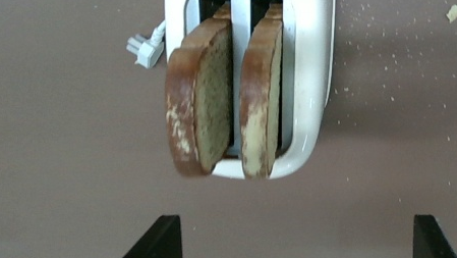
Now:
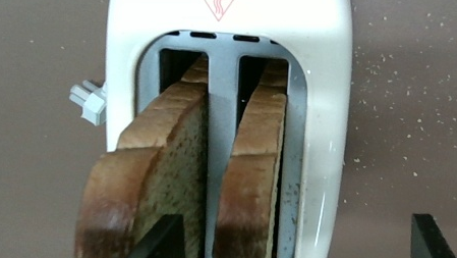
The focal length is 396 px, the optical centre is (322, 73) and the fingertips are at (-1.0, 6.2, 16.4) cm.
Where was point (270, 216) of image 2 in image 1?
[271, 78]
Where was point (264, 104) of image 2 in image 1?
[267, 25]
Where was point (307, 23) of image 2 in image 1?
out of view
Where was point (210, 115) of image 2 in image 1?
[233, 37]
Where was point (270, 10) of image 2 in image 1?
out of view
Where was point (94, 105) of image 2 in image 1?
[146, 51]
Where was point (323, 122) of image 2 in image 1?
[306, 38]
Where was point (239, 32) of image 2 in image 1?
out of view
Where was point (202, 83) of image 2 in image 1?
[226, 18]
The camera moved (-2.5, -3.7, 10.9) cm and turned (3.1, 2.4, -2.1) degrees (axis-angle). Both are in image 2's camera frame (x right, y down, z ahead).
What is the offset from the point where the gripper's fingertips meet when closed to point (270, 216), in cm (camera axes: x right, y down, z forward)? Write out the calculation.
Same point in image 1: (271, 78)
Lens distortion: small
Corrected for the turn = (271, 78) rotated by (-3.1, -2.4, 2.1) degrees = (253, 97)
Parallax in y = 97 − 216 = -119 px
Pixels from centre = 97 − 73 = 24 px
Depth = (focal length × move down − pixels from centre × move ahead) / parallax = (396 × (-3.7) − 24 × 10.9) / (-119) = (-1465.2 − 261.6) / (-119) = -1726.8 / (-119) = 14.5 cm
Right of the camera = (x − centre x) × depth / focal length = (270 − 322) × 14.5 / 396 = -1.9 cm
Down from the camera = (y − centre y) × depth / focal length = (216 − 73) × 14.5 / 396 = 5.2 cm
From the fingertips = (right, down, depth) − fingertips = (-1.9, 5.2, 14.5) − (-1.0, 6.2, 16.4) = (-0.9, -1.0, -1.9) cm
Would the fingertips close on that exact spot? maybe
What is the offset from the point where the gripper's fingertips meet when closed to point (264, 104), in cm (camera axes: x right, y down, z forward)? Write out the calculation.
Same point in image 1: (267, 25)
Lens distortion: small
Corrected for the turn = (267, 25) rotated by (-3.1, -2.4, 2.1) degrees = (252, 44)
Parallax in y = 44 − 104 = -60 px
Pixels from centre = 44 − 73 = -29 px
Depth = (focal length × move down − pixels from centre × move ahead) / parallax = (396 × (-3.7) − (-29) × 10.9) / (-60) = (-1465.2 − (-316.1)) / (-60) = -1149.1 / (-60) = 19.2 cm
Right of the camera = (x − centre x) × depth / focal length = (264 − 322) × 19.2 / 396 = -2.8 cm
Down from the camera = (y − centre y) × depth / focal length = (104 − 73) × 19.2 / 396 = 1.5 cm
From the fingertips = (right, down, depth) − fingertips = (-2.8, 1.5, 19.2) − (-1.0, 6.2, 16.4) = (-1.8, -4.7, 2.8) cm
Would the fingertips close on that exact spot? no
